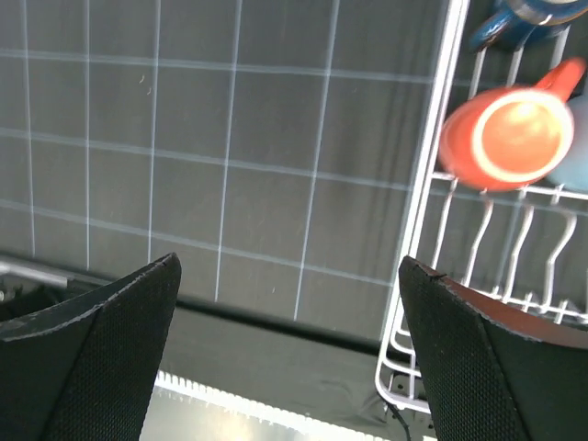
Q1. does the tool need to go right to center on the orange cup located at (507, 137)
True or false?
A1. True

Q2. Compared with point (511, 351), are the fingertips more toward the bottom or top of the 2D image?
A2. Top

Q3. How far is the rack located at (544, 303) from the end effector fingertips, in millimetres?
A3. 334 mm

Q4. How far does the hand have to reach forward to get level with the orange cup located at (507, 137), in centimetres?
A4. 11.0 cm

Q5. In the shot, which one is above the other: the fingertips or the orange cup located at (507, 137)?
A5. The orange cup located at (507, 137)

